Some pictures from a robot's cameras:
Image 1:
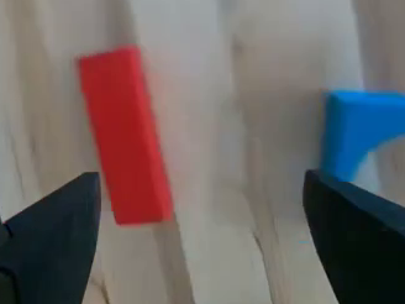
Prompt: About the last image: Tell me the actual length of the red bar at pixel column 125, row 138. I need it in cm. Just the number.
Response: 7.8

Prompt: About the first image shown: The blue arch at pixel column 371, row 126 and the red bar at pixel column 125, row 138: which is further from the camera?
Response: red bar

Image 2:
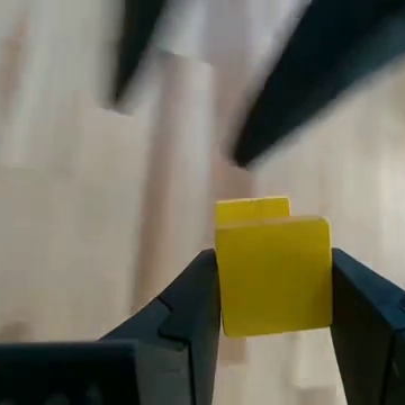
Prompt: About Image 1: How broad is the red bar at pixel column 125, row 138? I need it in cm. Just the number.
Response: 2.8

